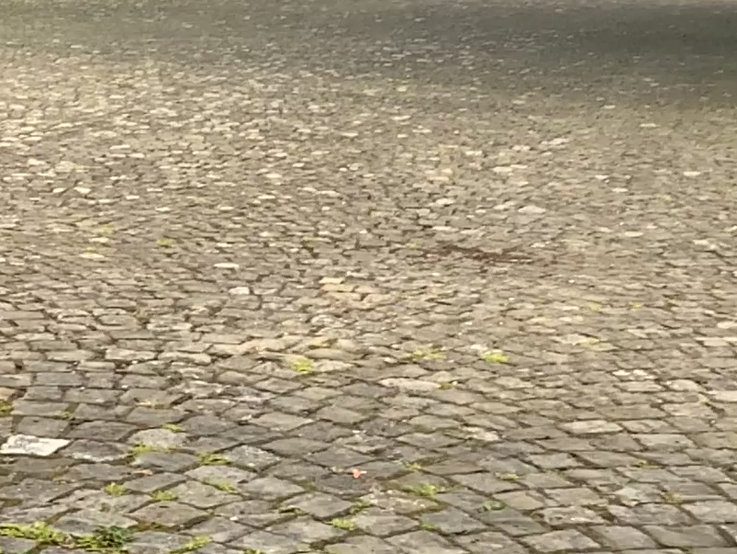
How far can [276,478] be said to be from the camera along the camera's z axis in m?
2.26

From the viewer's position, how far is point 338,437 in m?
2.51

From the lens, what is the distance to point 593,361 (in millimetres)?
3217

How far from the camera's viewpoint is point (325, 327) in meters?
3.46

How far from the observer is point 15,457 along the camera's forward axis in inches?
90.8

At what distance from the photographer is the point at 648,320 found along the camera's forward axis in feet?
12.1

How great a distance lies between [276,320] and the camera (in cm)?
352
